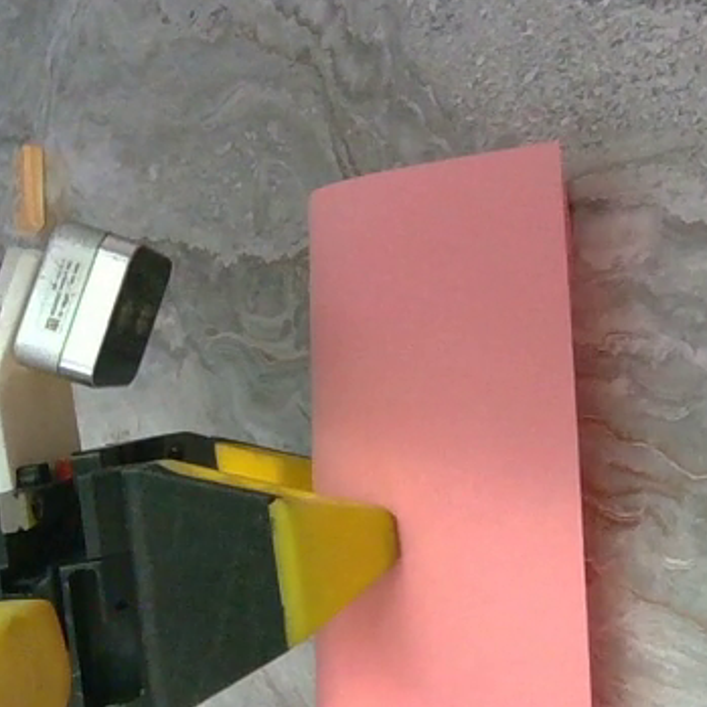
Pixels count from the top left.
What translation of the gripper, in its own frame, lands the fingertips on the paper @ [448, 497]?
right by 0.4 centimeters, down by 5.4 centimeters, forward by 9.9 centimeters
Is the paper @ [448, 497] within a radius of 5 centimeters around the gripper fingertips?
no
